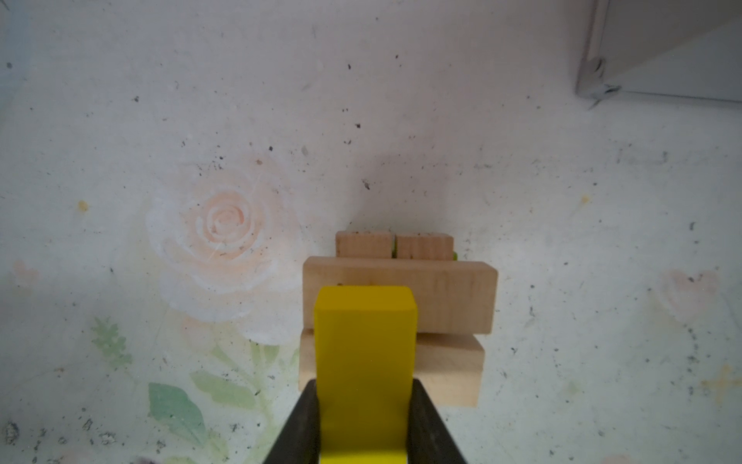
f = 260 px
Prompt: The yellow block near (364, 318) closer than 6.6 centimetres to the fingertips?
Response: Yes.

